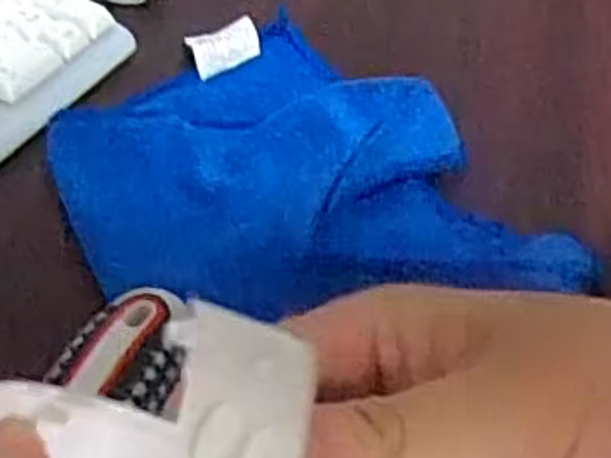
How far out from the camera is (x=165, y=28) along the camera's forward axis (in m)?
0.50

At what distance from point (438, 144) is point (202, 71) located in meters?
0.11

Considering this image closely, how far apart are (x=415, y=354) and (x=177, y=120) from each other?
25.1 centimetres

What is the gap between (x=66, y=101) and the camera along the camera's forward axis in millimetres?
431

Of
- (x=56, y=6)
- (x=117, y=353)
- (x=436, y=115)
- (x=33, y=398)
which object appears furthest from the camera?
(x=56, y=6)

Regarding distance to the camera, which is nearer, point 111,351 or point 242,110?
point 111,351

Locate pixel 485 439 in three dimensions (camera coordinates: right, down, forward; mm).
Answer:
(29, 34, 169)

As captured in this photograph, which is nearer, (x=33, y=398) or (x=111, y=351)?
(x=33, y=398)

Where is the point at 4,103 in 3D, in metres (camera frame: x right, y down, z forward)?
(-0.123, -0.051, 0.413)

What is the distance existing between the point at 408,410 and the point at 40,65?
0.31m

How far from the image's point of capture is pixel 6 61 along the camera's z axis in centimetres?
42.3

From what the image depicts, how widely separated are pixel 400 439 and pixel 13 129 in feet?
0.95

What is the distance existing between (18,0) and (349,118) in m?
0.16

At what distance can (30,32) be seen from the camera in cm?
43.6

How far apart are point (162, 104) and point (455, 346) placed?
0.26 meters

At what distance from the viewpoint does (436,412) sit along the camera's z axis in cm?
16.9

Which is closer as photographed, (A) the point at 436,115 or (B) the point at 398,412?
(B) the point at 398,412

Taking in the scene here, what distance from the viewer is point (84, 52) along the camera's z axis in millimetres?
445

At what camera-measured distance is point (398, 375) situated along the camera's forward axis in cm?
18.9

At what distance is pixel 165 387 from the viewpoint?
0.30m

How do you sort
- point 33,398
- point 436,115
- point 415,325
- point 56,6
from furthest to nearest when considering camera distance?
point 56,6 → point 436,115 → point 415,325 → point 33,398

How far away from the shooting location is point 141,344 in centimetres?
30.1

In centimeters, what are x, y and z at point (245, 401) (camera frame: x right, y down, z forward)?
(-0.9, 2.5, 14.9)
